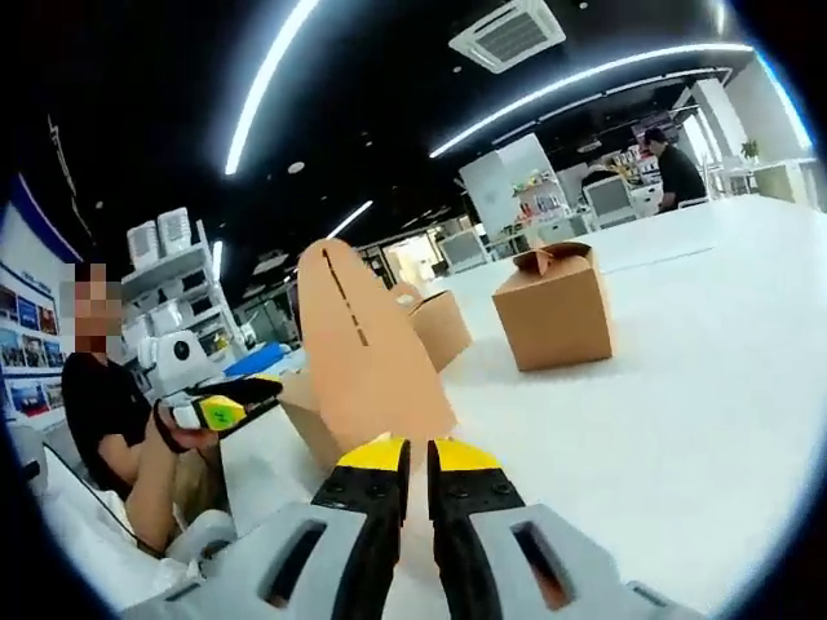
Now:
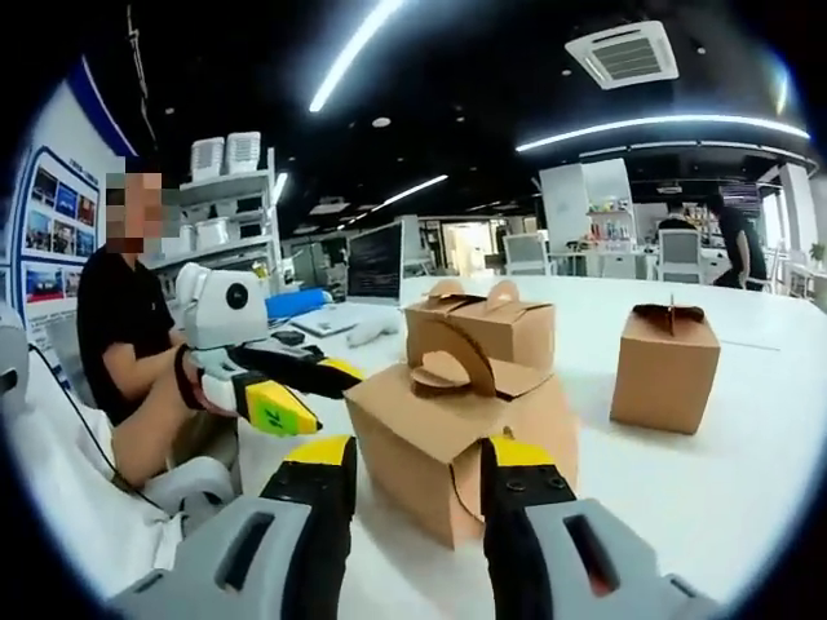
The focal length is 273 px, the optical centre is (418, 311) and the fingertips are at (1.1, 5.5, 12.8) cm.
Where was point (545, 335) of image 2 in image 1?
[450, 317]
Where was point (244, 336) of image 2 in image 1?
[195, 379]
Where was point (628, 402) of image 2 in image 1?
[527, 350]
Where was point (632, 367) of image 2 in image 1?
[513, 318]
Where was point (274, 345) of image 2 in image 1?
[220, 379]
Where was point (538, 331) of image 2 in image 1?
[440, 317]
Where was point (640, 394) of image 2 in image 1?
[534, 339]
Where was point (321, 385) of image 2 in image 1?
[259, 396]
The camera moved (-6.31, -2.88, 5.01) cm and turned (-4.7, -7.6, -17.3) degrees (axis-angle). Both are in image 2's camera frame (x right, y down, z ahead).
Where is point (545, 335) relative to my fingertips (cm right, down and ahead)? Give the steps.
Match in image 1: (450, 317)
Lens distortion: too large to triangulate
Estimated depth ≈ 29.9 cm
Right of the camera ≈ 15.2 cm
Down from the camera ≈ 2.8 cm
From the fingertips = (right, down, depth) - fingertips = (15.2, 2.8, 29.9) - (1.1, 5.5, 12.8) = (14.1, -2.7, 17.1) cm
Between the fingers? no
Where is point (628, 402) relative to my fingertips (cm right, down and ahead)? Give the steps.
Match in image 1: (527, 350)
Lens distortion: too large to triangulate
Estimated depth ≈ 17.3 cm
Right of the camera ≈ 18.1 cm
Down from the camera ≈ 7.8 cm
From the fingertips = (right, down, depth) - fingertips = (18.1, 7.8, 17.3) - (1.1, 5.5, 12.8) = (17.0, 2.3, 4.5) cm
Between the fingers? no
